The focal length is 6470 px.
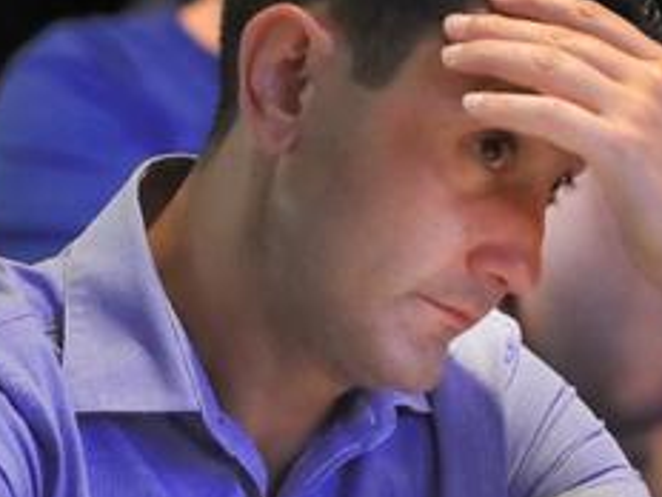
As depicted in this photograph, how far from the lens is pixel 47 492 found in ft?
11.4

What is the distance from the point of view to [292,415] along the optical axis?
3729 mm

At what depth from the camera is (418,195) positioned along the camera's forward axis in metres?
3.48

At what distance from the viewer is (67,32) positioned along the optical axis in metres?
6.10

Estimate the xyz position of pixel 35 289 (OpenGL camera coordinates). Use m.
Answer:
(-0.17, -0.02, -3.65)

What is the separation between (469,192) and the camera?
137 inches

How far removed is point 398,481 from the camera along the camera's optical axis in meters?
3.83

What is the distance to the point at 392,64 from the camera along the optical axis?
3.51 metres

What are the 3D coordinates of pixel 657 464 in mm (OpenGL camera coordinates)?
(304, -200, -6008)

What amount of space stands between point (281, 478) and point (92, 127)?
220 cm

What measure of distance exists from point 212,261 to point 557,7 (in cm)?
32

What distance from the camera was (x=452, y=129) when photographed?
3.48 m

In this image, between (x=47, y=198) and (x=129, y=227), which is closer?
(x=129, y=227)

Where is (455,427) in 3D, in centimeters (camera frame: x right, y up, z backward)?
(7, -11, -390)

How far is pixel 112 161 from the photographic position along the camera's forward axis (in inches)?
231

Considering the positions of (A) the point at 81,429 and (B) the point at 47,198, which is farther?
(B) the point at 47,198

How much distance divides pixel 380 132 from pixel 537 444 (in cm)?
55

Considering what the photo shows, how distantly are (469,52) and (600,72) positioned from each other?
9 centimetres

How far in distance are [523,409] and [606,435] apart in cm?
13

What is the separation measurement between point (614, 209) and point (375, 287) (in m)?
0.15

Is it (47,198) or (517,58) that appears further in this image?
(47,198)
